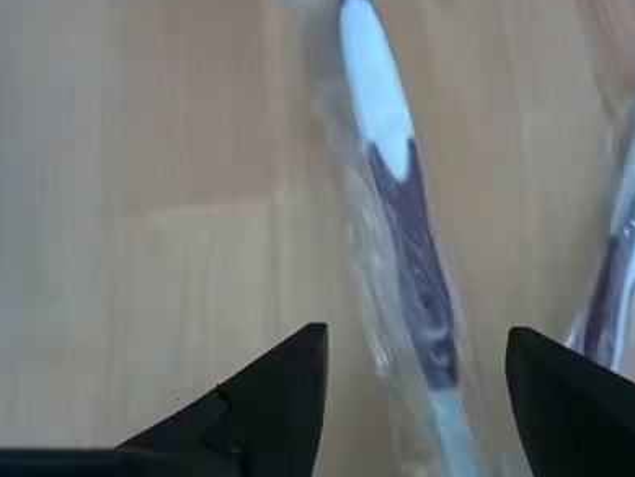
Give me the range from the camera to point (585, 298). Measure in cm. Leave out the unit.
12.9
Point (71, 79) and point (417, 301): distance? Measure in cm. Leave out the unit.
11.9
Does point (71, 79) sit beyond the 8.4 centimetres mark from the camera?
Yes.
